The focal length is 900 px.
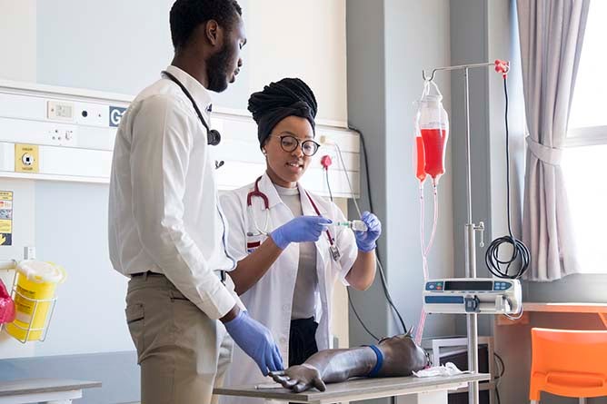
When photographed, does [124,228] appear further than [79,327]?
No

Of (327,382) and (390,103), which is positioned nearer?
(327,382)

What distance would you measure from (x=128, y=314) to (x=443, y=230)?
328 cm

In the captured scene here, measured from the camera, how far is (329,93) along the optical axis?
15.2 feet

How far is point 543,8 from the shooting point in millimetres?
5047

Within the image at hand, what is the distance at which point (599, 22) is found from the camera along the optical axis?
5043 mm

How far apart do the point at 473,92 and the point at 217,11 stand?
3252mm

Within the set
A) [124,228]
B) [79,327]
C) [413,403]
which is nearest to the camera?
[124,228]

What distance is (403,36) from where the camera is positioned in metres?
4.74

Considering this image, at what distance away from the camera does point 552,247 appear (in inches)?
193

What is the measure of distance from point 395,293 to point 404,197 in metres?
0.50

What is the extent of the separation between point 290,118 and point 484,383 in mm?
2636

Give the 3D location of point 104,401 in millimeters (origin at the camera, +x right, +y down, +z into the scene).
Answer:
(-770, 772, 3473)

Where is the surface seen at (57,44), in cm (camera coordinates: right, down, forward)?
(-96, -61, 350)

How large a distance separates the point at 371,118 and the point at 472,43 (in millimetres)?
833

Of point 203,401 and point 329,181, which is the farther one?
point 329,181

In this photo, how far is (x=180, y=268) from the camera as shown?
180 centimetres

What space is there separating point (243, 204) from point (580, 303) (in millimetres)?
2774

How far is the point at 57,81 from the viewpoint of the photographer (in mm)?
3484

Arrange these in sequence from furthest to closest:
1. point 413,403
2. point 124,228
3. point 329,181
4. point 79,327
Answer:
point 329,181 → point 79,327 → point 413,403 → point 124,228

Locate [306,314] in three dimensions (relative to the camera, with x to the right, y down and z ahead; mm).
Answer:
(9, 317, 2531)

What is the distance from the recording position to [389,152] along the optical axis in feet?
15.1

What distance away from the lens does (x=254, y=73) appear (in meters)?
4.24
